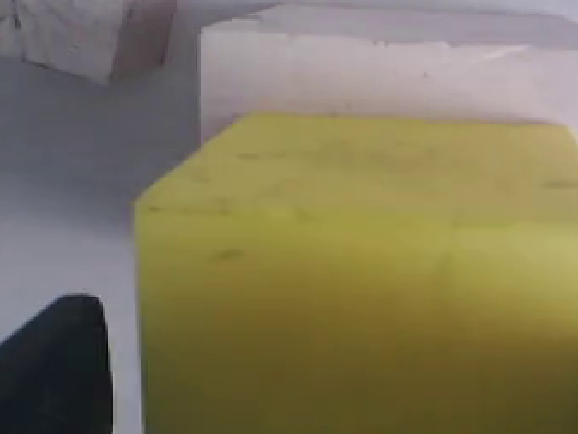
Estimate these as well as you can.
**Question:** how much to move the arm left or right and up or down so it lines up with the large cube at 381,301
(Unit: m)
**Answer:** 0.003 m right, 0.019 m up.

